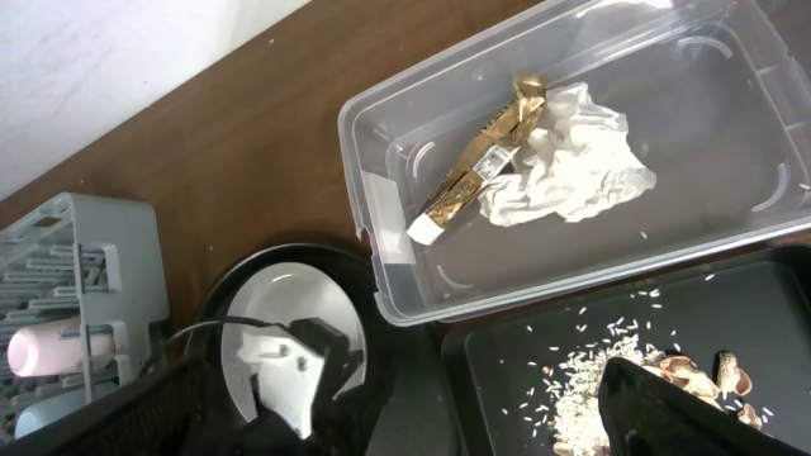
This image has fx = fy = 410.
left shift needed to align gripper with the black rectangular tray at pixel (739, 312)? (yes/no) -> no
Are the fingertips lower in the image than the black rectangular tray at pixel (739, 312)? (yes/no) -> Yes.
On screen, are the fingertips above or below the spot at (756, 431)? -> In the shot, the fingertips are above the spot at (756, 431).
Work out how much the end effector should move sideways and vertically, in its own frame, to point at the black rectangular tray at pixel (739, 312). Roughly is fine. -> Move 24 cm right and 11 cm down.
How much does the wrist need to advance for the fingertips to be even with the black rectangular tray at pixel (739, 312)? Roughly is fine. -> 17 cm from the fingertips.
